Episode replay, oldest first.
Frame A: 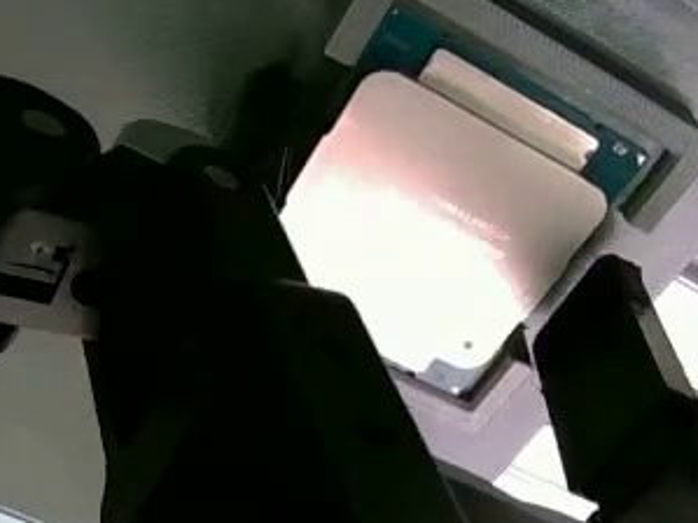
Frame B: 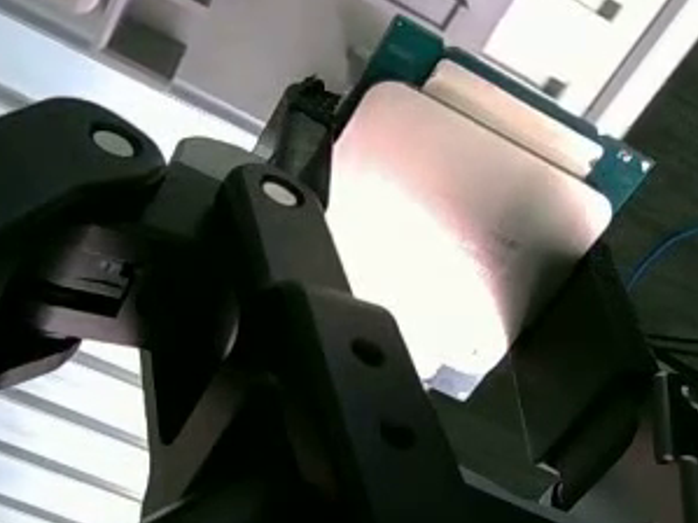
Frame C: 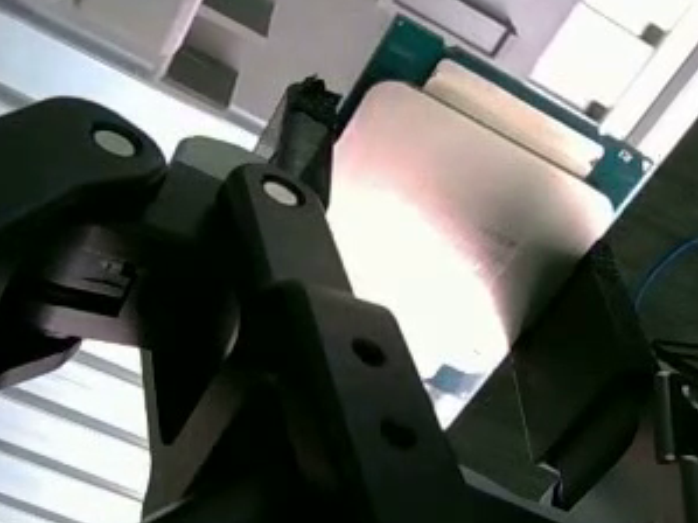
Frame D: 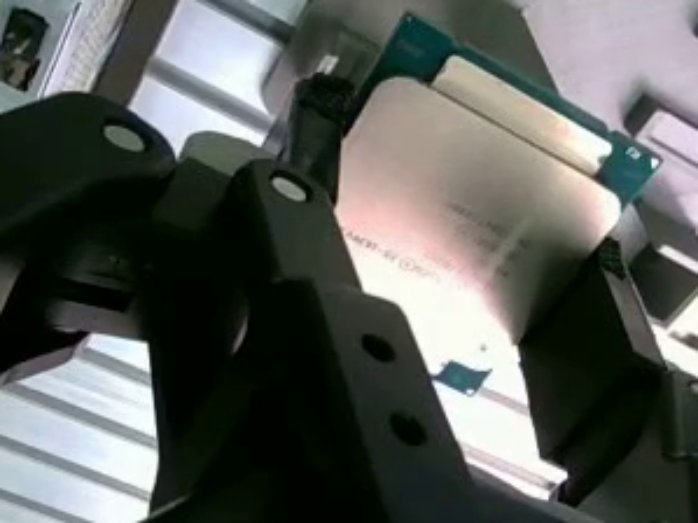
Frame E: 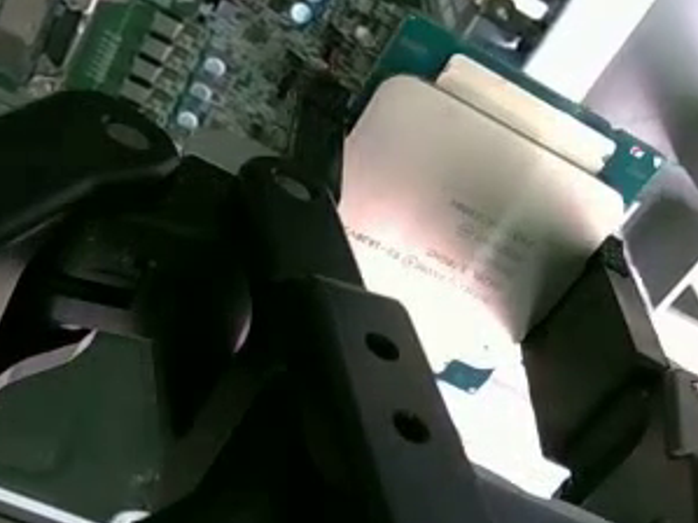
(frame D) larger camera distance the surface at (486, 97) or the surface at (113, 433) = surface at (113, 433)
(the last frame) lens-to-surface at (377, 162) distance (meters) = 0.15
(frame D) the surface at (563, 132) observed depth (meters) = 0.16
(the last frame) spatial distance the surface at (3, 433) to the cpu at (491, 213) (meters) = 0.21
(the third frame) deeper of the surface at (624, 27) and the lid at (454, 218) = surface at (624, 27)
